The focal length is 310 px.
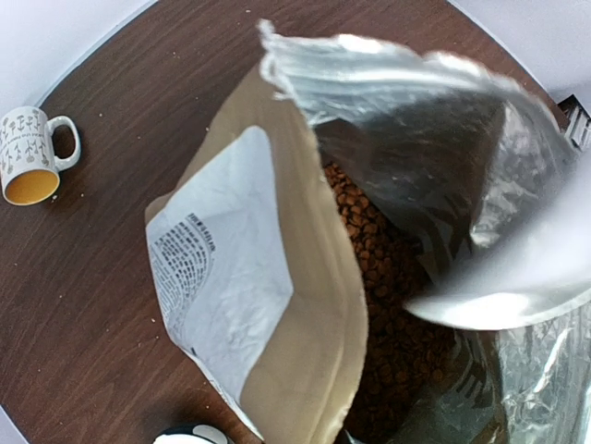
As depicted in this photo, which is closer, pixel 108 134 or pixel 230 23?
pixel 108 134

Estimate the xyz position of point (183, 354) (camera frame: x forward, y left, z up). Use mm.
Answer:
(337, 146, -149)

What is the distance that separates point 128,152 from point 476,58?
576 millimetres

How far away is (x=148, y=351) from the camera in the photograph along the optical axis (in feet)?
1.10

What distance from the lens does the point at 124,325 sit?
0.34m

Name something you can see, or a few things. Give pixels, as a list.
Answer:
- bag [232, 278]

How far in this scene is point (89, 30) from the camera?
36.6 centimetres

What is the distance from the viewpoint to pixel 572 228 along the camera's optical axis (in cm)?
7.7

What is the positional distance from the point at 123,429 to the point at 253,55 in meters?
0.56

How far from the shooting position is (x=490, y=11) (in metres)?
0.44

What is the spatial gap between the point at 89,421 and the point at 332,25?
69.6 centimetres

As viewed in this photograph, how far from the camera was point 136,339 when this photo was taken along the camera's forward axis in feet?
1.10

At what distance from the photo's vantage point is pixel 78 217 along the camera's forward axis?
35.0cm

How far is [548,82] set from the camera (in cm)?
45.5

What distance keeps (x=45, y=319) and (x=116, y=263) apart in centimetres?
15.7

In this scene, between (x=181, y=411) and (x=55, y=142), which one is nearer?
(x=181, y=411)

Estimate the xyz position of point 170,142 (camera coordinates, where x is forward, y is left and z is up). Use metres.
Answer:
(0.372, 0.175, 0.116)

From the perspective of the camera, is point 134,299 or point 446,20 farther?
point 446,20
